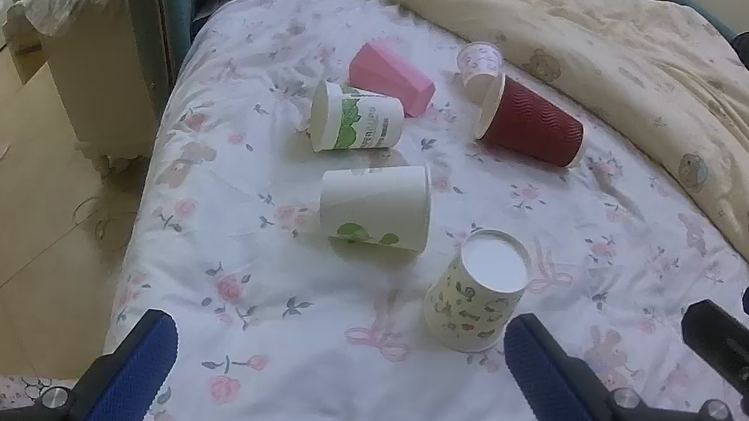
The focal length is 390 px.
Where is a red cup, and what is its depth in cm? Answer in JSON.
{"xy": [516, 120], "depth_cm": 39.5}
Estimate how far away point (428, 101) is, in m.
0.465
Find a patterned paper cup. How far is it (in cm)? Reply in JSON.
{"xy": [470, 304], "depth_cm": 23.9}
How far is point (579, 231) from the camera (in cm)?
35.5
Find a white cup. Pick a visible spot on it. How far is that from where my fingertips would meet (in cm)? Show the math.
Where the fingertips would meet: at (338, 304), depth ≈ 13.1 cm
White cup: at (380, 205), depth ≈ 28.2 cm
Ahead = object depth - fingertip depth = 28.2 - 13.1 = 15.1 cm
Right of the fingertips ≈ 3.0 cm
Down from the fingertips ≈ -3.4 cm
Straight-line distance = √(ahead² + right² + down²) = √(15.1² + 3.0² + (-3.4)²) = 15.8 cm
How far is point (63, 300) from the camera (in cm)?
73.9
